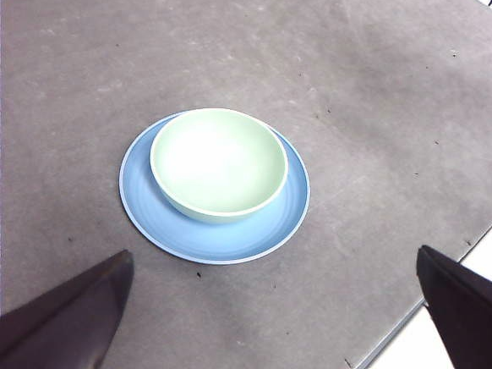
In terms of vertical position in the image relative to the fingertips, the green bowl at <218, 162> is further up.
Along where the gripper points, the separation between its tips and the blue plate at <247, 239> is 24 cm.
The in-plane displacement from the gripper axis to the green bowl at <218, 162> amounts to 7 cm left and 8 cm down.
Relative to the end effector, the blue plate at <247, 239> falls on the left.
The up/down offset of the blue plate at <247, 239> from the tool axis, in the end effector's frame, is 14 cm down.
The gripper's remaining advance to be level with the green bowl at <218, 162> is 31 cm.
